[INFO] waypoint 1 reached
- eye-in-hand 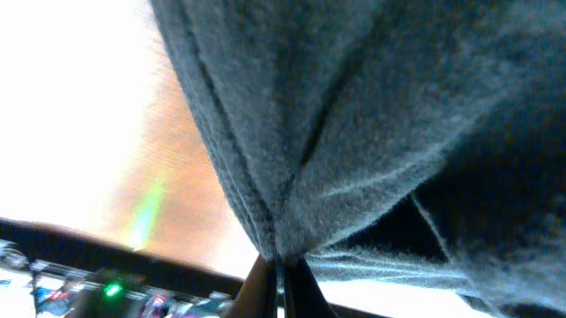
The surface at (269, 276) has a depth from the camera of 2.8 inches.
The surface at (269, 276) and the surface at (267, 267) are 0.2 inches apart.
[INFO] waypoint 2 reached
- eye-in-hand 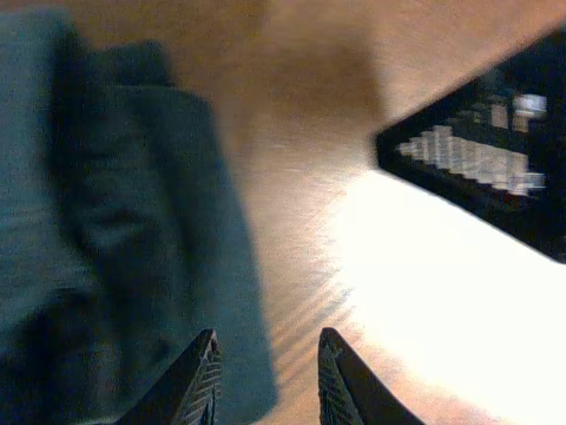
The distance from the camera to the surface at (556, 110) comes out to 4.1 inches.
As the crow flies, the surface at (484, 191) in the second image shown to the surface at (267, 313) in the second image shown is 5.9 inches.
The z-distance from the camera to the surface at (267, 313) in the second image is 9.3 inches.
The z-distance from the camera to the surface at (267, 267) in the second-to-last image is 3.0 inches.
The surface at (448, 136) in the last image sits 5.2 inches from the camera.
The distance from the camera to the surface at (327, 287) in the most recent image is 9.7 inches.
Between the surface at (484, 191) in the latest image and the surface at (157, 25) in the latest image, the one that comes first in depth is the surface at (484, 191) in the latest image.
